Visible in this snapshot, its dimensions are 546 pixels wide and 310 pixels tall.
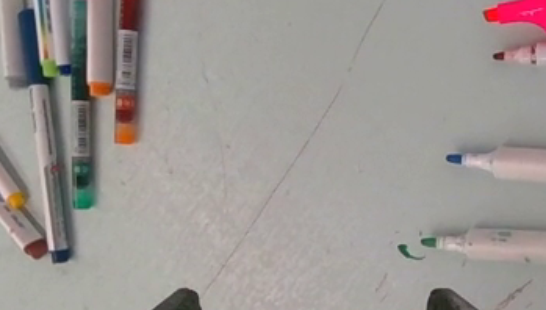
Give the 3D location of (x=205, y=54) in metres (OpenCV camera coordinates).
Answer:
(-0.033, -0.049, 0.342)

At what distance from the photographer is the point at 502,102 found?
10.62 inches

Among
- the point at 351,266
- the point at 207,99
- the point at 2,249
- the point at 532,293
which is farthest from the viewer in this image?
the point at 2,249

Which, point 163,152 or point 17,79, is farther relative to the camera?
point 17,79

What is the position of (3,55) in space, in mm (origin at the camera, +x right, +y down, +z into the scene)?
(-150, -55, 395)

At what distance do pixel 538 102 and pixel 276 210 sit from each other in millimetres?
128

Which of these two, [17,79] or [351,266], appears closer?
[351,266]

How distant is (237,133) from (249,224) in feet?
0.146

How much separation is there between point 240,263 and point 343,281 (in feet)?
0.183

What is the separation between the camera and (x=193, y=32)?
34.5cm

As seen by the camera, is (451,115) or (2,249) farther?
(2,249)

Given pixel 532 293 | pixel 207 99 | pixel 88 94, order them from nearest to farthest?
pixel 532 293, pixel 207 99, pixel 88 94

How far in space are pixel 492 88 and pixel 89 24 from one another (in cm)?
20.8

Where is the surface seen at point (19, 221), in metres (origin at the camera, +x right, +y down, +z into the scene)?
(-0.146, 0.039, 0.396)

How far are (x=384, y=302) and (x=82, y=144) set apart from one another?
185 millimetres

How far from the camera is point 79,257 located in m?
0.384

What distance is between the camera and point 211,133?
1.113ft

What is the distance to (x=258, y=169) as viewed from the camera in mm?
326

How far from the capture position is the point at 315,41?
312 mm

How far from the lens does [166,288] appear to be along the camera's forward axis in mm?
353

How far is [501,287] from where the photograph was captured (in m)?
0.268

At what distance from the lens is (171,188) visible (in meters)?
0.352

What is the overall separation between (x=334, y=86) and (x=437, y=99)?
0.048 m
